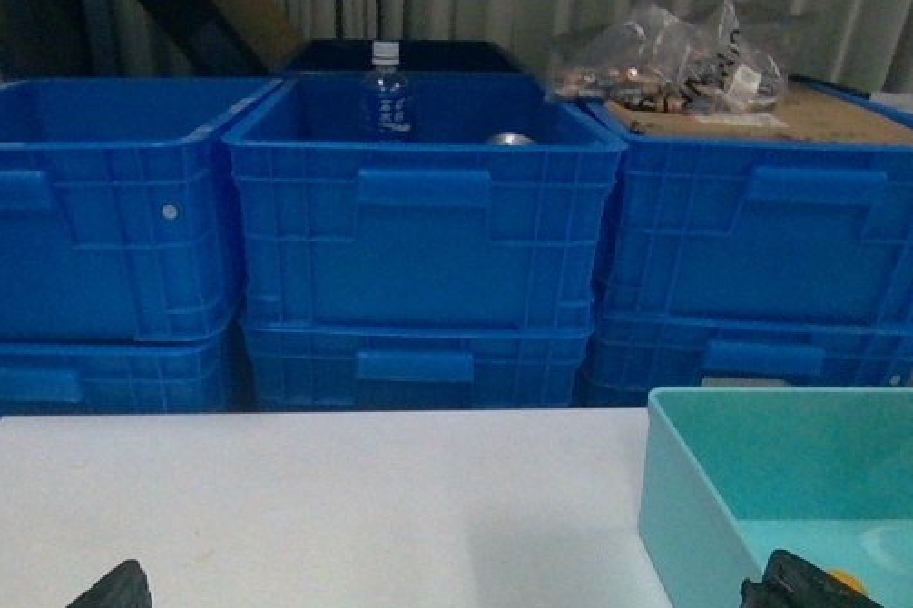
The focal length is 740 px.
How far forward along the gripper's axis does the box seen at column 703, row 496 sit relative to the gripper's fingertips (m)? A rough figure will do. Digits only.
0.21

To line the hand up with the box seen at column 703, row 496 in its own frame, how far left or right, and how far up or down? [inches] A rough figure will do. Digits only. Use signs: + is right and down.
+6, +6

